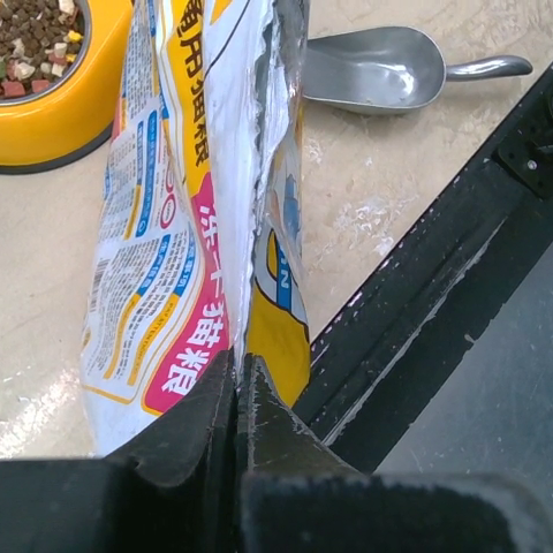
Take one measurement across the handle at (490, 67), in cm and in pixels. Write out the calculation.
True size ≈ 8.0 cm
Edge pixels: (446, 72), (530, 63)
Size in pixels = sqrt((530 - 446)^2 + (72 - 63)^2) = 84 px
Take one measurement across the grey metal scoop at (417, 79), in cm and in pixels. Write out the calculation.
True size ≈ 6.8 cm
Edge pixels: (417, 30), (417, 107)
Size in pixels = 107 - 30 = 77 px
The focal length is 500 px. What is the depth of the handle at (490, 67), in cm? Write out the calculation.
Distance from the camera = focal length * true size / size in pixels = 500 * 8.0 / 84 = 47.6 cm
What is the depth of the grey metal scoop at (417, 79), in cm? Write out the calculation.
Distance from the camera = focal length * true size / size in pixels = 500 * 6.8 / 77 = 44.2 cm
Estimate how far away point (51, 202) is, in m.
0.408
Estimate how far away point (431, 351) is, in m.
0.442
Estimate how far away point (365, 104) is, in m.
0.440
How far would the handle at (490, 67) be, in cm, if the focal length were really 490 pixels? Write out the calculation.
Distance from the camera = focal length * true size / size in pixels = 490 * 8.0 / 84 = 46.7 cm
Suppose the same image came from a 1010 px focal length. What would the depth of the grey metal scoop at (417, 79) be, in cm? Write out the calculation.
Distance from the camera = focal length * true size / size in pixels = 1010 * 6.8 / 77 = 89.2 cm
